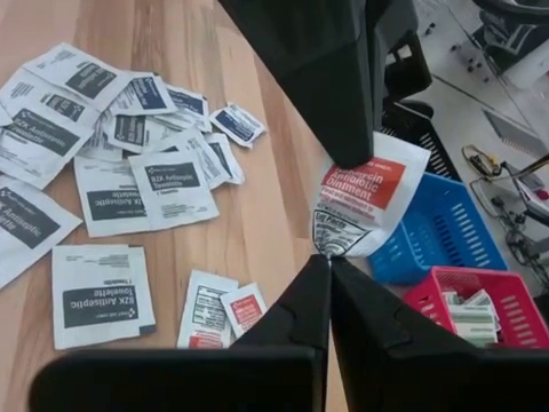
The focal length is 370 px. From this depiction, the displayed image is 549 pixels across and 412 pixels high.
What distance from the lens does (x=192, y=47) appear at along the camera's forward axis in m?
0.380

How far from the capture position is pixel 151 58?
0.338 metres

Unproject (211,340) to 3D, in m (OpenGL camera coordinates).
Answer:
(-0.038, -0.082, -0.229)

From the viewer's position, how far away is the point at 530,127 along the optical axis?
424.0 cm

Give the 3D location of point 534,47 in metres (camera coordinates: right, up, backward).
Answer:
(3.183, 1.937, -4.345)

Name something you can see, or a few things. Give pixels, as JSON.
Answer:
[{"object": "red-orange printed band", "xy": [365, 196]}]

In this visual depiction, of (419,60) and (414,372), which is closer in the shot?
(414,372)

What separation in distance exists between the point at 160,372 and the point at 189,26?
42.3cm

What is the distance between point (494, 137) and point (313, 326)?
415.7cm

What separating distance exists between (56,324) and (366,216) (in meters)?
0.170

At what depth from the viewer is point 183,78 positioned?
0.347 meters

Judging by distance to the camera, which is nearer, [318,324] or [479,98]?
[318,324]

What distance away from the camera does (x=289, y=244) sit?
30.6cm

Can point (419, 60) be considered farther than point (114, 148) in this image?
No

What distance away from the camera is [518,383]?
0.113 feet

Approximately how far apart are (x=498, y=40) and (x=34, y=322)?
5.610 m

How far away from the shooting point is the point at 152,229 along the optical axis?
0.248 metres

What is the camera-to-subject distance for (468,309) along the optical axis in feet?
1.108
